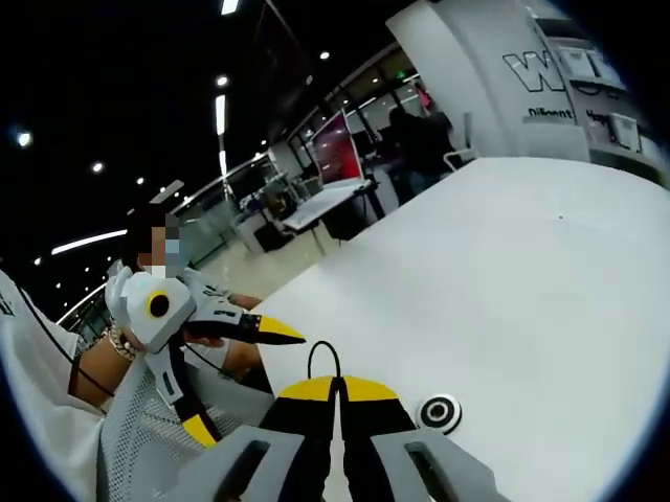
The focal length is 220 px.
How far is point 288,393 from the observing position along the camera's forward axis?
0.259 ft

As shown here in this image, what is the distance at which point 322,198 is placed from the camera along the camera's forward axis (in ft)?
2.52

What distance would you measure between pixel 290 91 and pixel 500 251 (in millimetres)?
4063

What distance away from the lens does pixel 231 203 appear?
4365 mm

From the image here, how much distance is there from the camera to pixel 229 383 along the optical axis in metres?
0.25

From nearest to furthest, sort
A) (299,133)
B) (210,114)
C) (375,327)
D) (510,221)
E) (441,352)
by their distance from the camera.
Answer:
(441,352) → (375,327) → (510,221) → (210,114) → (299,133)

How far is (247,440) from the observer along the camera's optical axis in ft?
0.15

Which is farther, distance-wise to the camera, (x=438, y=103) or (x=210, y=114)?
(x=210, y=114)

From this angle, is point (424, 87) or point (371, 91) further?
point (371, 91)

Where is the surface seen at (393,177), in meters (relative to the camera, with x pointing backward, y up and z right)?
(-1.854, 0.801, 0.501)

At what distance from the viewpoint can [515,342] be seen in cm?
17.8

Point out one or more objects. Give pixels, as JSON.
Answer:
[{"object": "ring", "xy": [321, 355]}]

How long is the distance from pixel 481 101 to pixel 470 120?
0.24 m

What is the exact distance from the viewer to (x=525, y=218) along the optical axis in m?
0.34

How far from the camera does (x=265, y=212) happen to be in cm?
358.7

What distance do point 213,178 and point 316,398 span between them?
5.37 m

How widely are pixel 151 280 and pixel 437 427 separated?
0.28m

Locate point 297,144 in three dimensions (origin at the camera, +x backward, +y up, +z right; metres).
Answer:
(-4.587, 2.832, -0.936)
